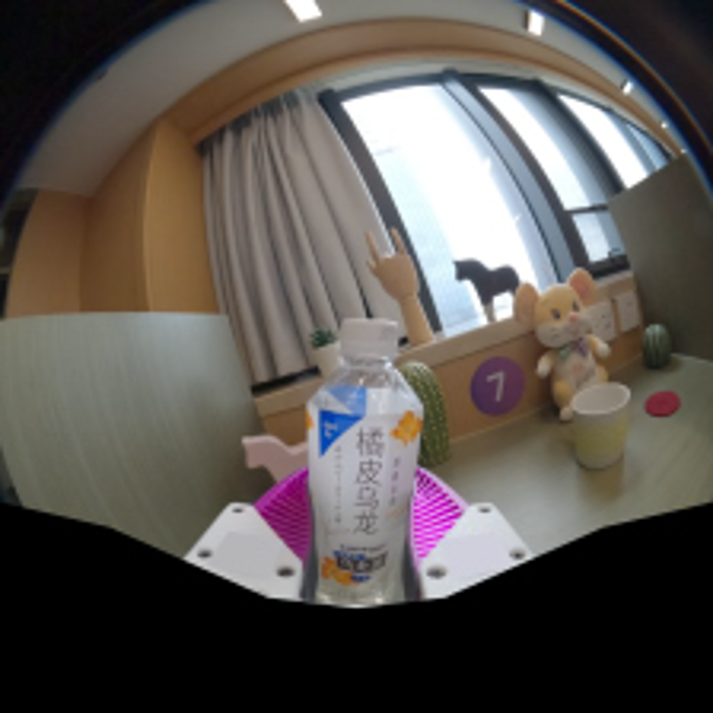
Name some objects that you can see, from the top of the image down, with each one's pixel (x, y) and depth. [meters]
1. gray curtain: [288, 205]; 0.828 m
2. wooden hand model: [396, 272]; 0.594 m
3. black horse figurine: [488, 284]; 0.540 m
4. small potted plant: [326, 348]; 0.559 m
5. plush mouse toy: [571, 358]; 0.378 m
6. purple round sign: [498, 383]; 0.490 m
7. green cactus ornament: [434, 440]; 0.442 m
8. magenta plastic basket: [284, 507]; 0.100 m

